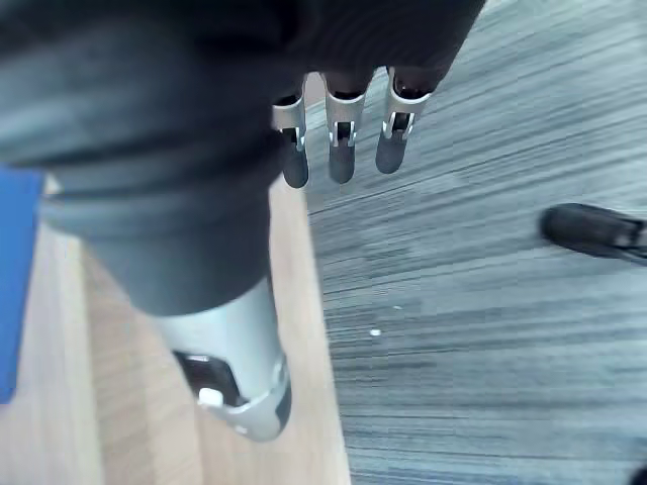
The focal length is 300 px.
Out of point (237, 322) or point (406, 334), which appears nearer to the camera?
point (237, 322)

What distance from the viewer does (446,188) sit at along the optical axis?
55.0cm

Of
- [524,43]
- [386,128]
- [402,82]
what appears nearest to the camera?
[402,82]

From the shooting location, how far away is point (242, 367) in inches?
3.37

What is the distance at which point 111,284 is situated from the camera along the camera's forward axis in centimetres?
27.6

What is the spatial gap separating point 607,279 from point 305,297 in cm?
48.6

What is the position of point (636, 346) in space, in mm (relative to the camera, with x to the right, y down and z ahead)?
(454, 128, 419)

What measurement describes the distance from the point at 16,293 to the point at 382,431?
0.61 m

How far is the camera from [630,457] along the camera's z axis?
0.42m

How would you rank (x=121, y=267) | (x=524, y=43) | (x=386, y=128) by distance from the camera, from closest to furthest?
(x=121, y=267), (x=386, y=128), (x=524, y=43)

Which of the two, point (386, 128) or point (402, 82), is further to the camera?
point (386, 128)

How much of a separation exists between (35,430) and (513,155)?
71.6 centimetres

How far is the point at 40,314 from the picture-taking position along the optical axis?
283 mm

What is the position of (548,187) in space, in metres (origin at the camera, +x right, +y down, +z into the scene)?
(0.366, -0.105, 0.474)

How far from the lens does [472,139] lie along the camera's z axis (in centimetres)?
53.0

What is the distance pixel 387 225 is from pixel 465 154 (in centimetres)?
18.3

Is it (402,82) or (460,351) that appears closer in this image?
(402,82)

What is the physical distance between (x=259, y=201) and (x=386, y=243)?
22.26 inches

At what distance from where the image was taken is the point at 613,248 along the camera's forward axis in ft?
1.42

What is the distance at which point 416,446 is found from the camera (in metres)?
0.57

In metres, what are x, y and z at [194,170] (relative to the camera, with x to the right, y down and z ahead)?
(-0.019, -0.013, 0.048)

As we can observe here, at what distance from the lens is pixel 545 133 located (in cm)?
47.7

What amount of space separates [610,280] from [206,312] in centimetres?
58.2
